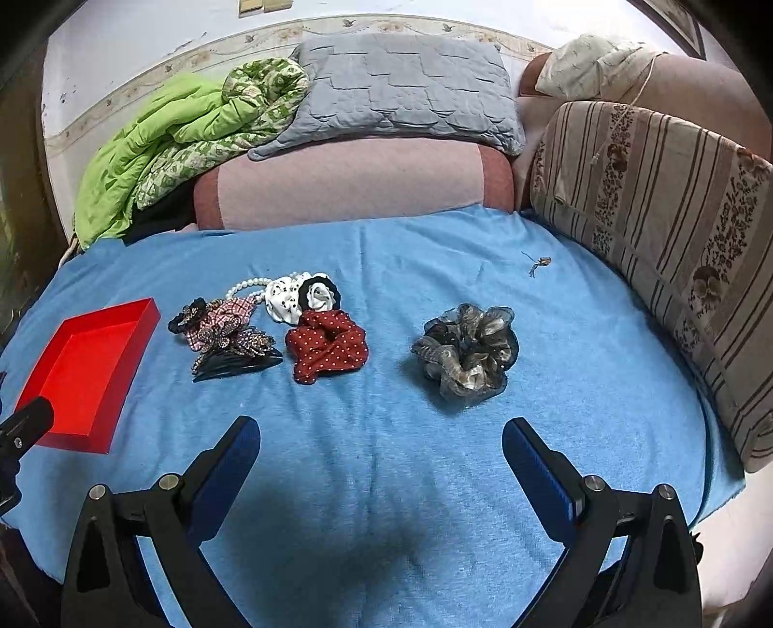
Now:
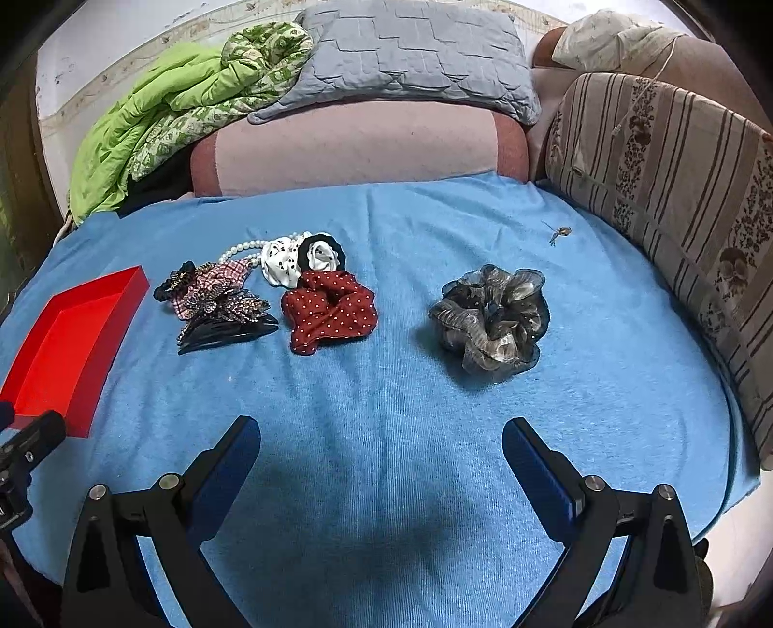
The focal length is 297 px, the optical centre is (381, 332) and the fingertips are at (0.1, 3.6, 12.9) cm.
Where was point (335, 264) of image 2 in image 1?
[331, 302]
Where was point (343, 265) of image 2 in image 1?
[339, 304]
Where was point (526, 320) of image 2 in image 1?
[496, 352]
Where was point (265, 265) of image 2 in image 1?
[269, 303]
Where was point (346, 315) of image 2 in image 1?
[341, 351]
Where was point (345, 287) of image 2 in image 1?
[340, 326]
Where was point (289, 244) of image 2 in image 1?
[290, 284]
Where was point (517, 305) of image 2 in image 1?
[488, 339]
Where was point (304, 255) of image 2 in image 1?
[304, 296]
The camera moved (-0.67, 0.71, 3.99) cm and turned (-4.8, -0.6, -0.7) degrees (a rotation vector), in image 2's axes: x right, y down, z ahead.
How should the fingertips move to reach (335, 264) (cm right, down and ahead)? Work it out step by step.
Same point in image 1: (331, 302)
Lens distortion: too large to triangulate
Estimated depth ≈ 30.6 cm
Right of the camera ≈ -4.9 cm
Down from the camera ≈ -7.3 cm
Offset = (right, down, depth) - fingertips = (-4.9, -7.3, 30.6) - (0.1, 3.6, 12.9) = (-5.0, -10.9, 17.7) cm
Between the fingers? no
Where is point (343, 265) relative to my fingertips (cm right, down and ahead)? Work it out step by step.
Same point in image 1: (339, 304)
Lens distortion: too large to triangulate
Estimated depth ≈ 31.1 cm
Right of the camera ≈ -4.0 cm
Down from the camera ≈ -7.2 cm
Offset = (right, down, depth) - fingertips = (-4.0, -7.2, 31.1) - (0.1, 3.6, 12.9) = (-4.1, -10.8, 18.2) cm
Between the fingers? no
